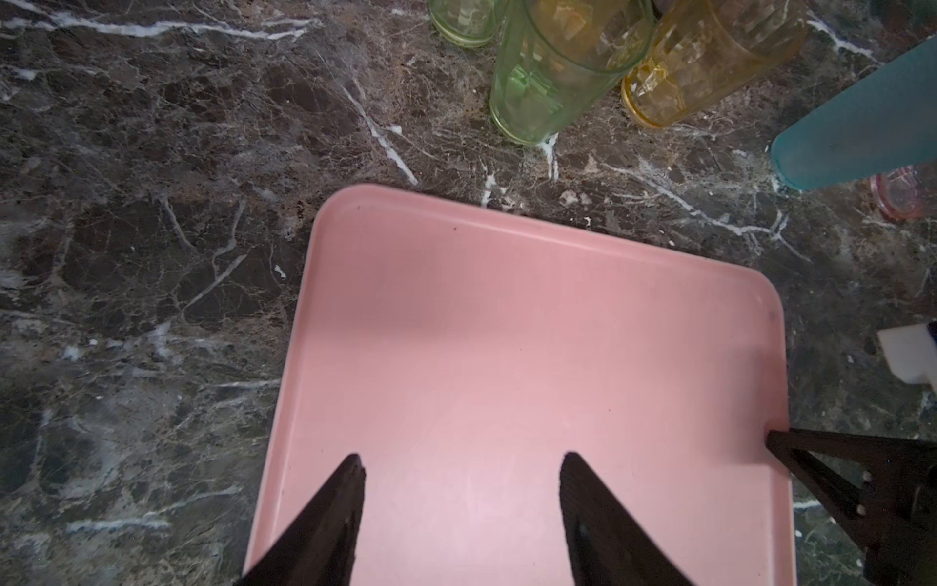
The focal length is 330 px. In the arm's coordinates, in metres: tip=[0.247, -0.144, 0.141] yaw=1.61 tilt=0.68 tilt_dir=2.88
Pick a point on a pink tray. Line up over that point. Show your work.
Pink tray: pixel (496, 340)
Where the gripper would land: (410, 401)
Offset right in the image ≈ 0.060 m
Offset up in the image ≈ 0.037 m
Image right, in the arm's axes = (cos(yaw), sin(yaw)) = (cos(1.61), sin(1.61)) = (-0.039, 0.999)
Image up, in the arm's axes = (-sin(yaw), cos(yaw)) = (-0.999, -0.039)
Move = offset right × image right + offset up × image up = 0.060 × (-0.039, 0.999) + 0.037 × (-0.999, -0.039) = (-0.039, 0.058) m
New position = tip + move = (0.247, -0.144) + (-0.039, 0.058) = (0.208, -0.086) m
Distance to move = √((-0.039)² + 0.058²) = 0.070 m
Lined up to begin with (within 0.02 m)? 0.070 ≥ 0.02, so no
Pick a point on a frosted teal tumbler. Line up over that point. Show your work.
Frosted teal tumbler: pixel (844, 151)
Where the gripper would land: (410, 401)
Offset right in the image ≈ 0.346 m
Offset up in the image ≈ 0.178 m
Image right, in the arm's axes = (cos(yaw), sin(yaw)) = (cos(1.61), sin(1.61)) = (-0.039, 0.999)
Image up, in the arm's axes = (-sin(yaw), cos(yaw)) = (-0.999, -0.039)
Move = offset right × image right + offset up × image up = 0.346 × (-0.039, 0.999) + 0.178 × (-0.999, -0.039) = (-0.191, 0.339) m
New position = tip + move = (0.247, -0.144) + (-0.191, 0.339) = (0.056, 0.195) m
Distance to move = √((-0.191)² + 0.339²) = 0.389 m
Lined up to begin with (within 0.02 m)? 0.389 ≥ 0.02, so no
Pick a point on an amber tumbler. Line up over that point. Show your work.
Amber tumbler: pixel (720, 43)
Where the gripper would land: (410, 401)
Offset right in the image ≈ 0.183 m
Offset up in the image ≈ 0.208 m
Image right, in the arm's axes = (cos(yaw), sin(yaw)) = (cos(1.61), sin(1.61)) = (-0.039, 0.999)
Image up, in the arm's axes = (-sin(yaw), cos(yaw)) = (-0.999, -0.039)
Move = offset right × image right + offset up × image up = 0.183 × (-0.039, 0.999) + 0.208 × (-0.999, -0.039) = (-0.215, 0.175) m
New position = tip + move = (0.247, -0.144) + (-0.215, 0.175) = (0.032, 0.031) m
Distance to move = √((-0.215)² + 0.175²) = 0.277 m
Lined up to begin with (within 0.02 m)? 0.277 ≥ 0.02, so no
